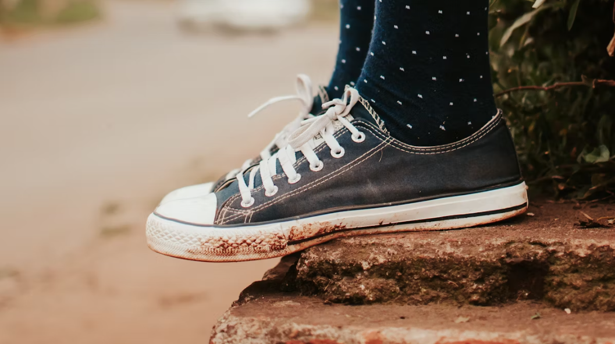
Input: camera to the white rubber toe cap at <191, 210> distance pls
[centimetres] Digits only.
Output: 62.5
Input: camera to the spot at pixel <468, 150> distance pls
[centimetres] Digits only.
Output: 63.8
Input: camera to the spot at pixel <555, 37> distance pls
[centimetres] Digits only.
Output: 73.7
Input: camera to the sneaker at <345, 190> distance pls
[centimetres] Digits only.
Output: 62.9
Input: camera to the spot at pixel <319, 266> distance pls
[centimetres] Digits only.
Output: 62.1
Input: camera to the spot at pixel <452, 52> distance pls
[centimetres] Digits only.
Output: 62.6
Input: Quick check: how far is the spot at pixel <555, 37> from the sneaker at <345, 190> (centimetres)? Digits only.
Output: 24.7
